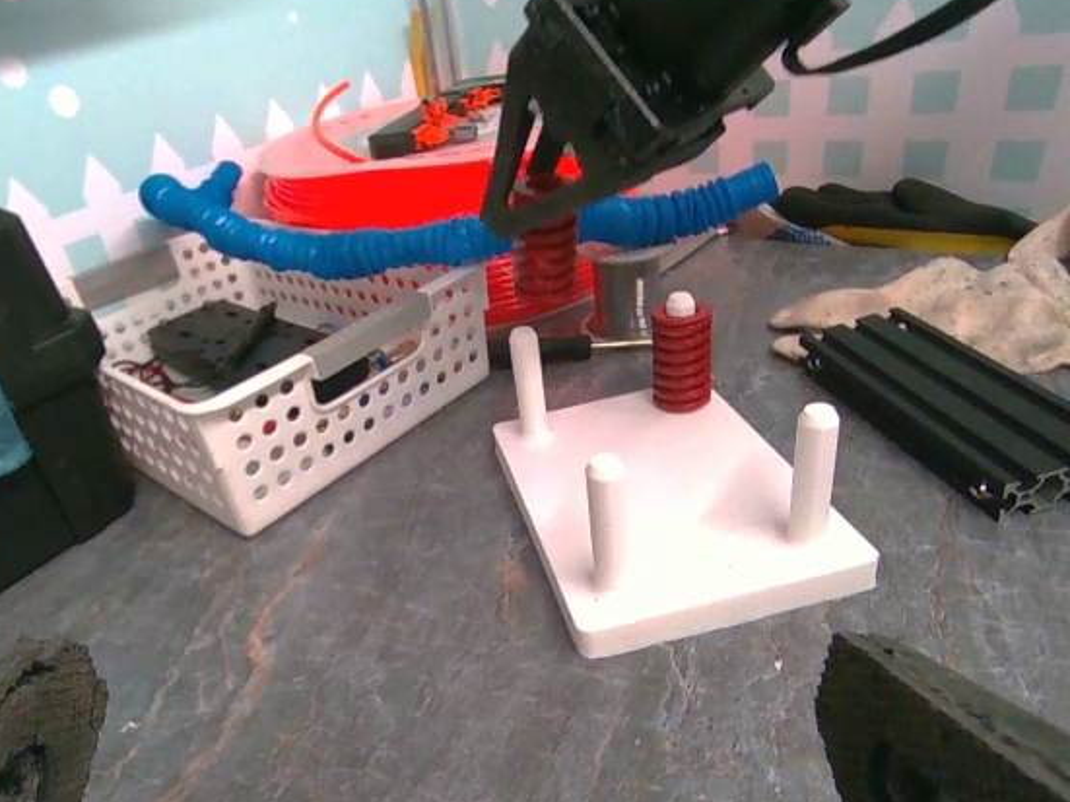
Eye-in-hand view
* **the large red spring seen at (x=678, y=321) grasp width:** 0.03 m
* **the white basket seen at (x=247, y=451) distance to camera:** 0.37 m
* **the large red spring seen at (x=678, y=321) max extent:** 0.06 m
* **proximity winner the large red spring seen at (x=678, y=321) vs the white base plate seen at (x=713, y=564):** The white base plate
